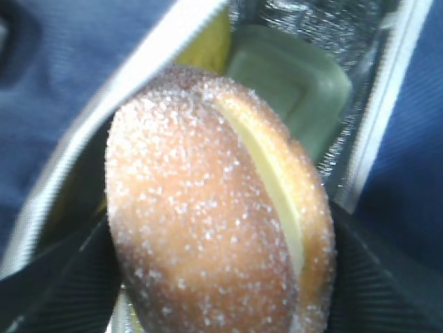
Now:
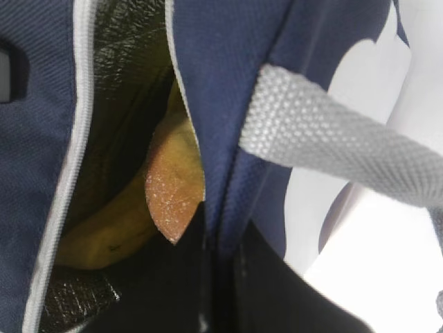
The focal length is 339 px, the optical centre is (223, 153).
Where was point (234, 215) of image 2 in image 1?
moved
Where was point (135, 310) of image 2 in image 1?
on the gripper
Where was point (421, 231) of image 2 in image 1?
out of view
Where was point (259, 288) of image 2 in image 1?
on the gripper
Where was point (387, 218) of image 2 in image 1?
out of view
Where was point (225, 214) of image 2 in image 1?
moved
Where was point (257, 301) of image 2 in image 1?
on the gripper
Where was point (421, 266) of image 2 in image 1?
out of view
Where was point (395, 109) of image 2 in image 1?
out of view
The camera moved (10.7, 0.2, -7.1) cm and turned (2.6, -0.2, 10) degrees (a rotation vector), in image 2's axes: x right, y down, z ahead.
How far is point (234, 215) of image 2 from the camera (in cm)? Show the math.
In image 1: it moved, so can't triangulate
Estimated depth ~ 8.8 cm
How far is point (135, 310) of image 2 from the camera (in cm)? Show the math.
In image 1: it moves with the camera, so can't triangulate
Estimated depth ~ 6.2 cm
